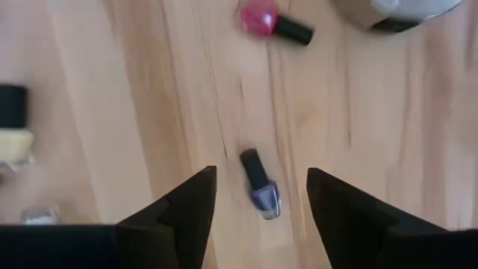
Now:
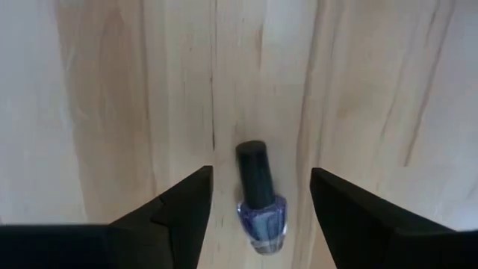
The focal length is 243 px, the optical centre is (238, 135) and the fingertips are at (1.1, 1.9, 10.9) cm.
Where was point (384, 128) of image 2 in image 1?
[328, 127]
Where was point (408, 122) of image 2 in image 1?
[342, 121]
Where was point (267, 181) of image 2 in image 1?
[261, 171]
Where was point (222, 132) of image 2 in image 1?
[229, 147]
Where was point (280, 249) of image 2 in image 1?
[280, 216]
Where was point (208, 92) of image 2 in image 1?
[217, 125]
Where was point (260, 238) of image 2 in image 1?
[265, 209]
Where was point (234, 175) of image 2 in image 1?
[242, 172]
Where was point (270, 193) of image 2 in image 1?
[265, 179]
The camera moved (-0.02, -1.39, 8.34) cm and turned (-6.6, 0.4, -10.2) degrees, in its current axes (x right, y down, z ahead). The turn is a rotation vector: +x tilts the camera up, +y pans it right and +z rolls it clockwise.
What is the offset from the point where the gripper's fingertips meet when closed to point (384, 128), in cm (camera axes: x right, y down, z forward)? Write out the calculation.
Match in image 1: (328, 127)
Lens distortion: small
Without the rotation = (328, 127) rotated by (6.6, -0.4, 10.2) degrees = (329, 115)
Disparity in x = 329 − 384 = -55 px
Pixels from centre = 329 − 238 = 91 px
Depth = (focal length × move right − pixels from centre × move ahead) ÷ disparity = (243 × (-0.02) − 91 × 8.34) ÷ (-55) = (-4.86 − 758.94) ÷ (-55) = -763.8 ÷ (-55) = 13.9 cm
Right of the camera = (x − centre x) × depth ÷ focal length = (384 − 238) × 13.9 ÷ 243 = 8.4 cm
Down from the camera = (y − centre y) × depth ÷ focal length = (128 − 135) × 13.9 ÷ 243 = -0.4 cm
Offset = (right, down, depth) − fingertips = (8.4, -0.4, 13.9) − (1.1, 1.9, 10.9) = (7.3, -2.3, 3.0) cm
Between the fingers? no
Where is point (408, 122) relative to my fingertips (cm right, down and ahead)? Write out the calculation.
Match in image 1: (342, 121)
Lens distortion: small
Without the rotation = (342, 121) rotated by (6.6, -0.4, 10.2) degrees = (344, 112)
Disparity in x = 344 − 408 = -64 px
Pixels from centre = 344 − 238 = 106 px
Depth = (focal length × move right − pixels from centre × move ahead) ÷ disparity = (243 × (-0.02) − 106 × 8.34) ÷ (-64) = (-4.86 − 884.04) ÷ (-64) = -888.9 ÷ (-64) = 13.9 cm
Right of the camera = (x − centre x) × depth ÷ focal length = (408 − 238) × 13.9 ÷ 243 = 9.7 cm
Down from the camera = (y − centre y) × depth ÷ focal length = (122 − 135) × 13.9 ÷ 243 = -0.7 cm
Offset = (right, down, depth) − fingertips = (9.7, -0.7, 13.9) − (1.1, 1.9, 10.9) = (8.6, -2.6, 3.0) cm
Between the fingers? no
